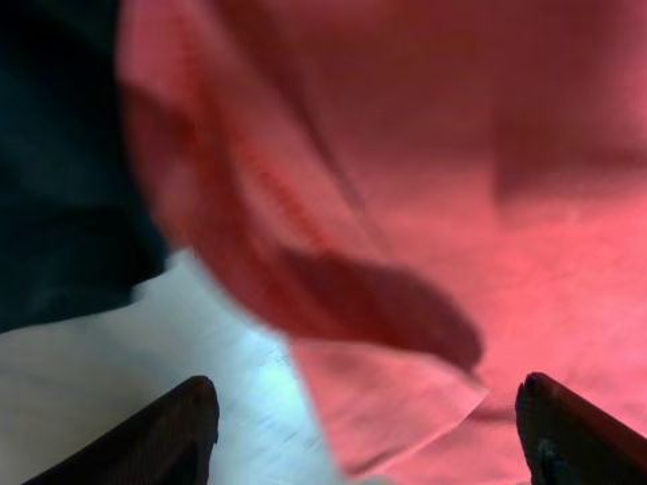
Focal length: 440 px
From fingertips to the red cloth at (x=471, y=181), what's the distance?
0.069 m
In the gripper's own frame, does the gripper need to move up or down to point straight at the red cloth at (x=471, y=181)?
up
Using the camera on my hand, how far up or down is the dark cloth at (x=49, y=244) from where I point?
0.018 m up
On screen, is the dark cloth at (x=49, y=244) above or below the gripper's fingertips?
above
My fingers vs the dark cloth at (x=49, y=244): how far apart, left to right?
0.088 m to the left
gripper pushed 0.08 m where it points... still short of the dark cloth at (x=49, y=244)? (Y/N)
N
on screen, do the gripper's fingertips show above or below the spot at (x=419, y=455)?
above
